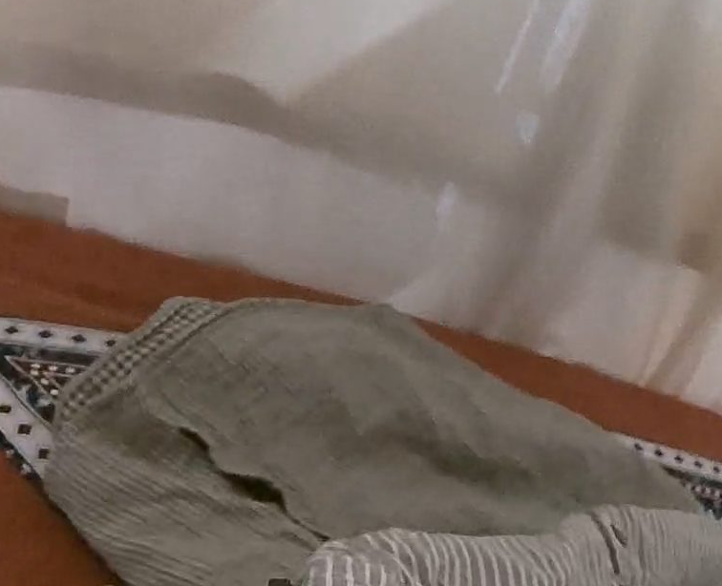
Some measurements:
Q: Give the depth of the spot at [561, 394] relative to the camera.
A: 51.2 cm
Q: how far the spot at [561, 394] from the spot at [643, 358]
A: 11.7 cm
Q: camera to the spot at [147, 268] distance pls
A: 48.3 cm
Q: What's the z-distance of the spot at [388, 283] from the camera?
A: 54.0 cm
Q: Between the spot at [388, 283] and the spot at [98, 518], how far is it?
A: 30.2 cm
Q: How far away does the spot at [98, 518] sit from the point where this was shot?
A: 29.4 cm
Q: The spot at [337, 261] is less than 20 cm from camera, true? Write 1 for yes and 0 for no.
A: 0
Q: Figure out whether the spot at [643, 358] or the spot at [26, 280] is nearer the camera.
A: The spot at [26, 280]
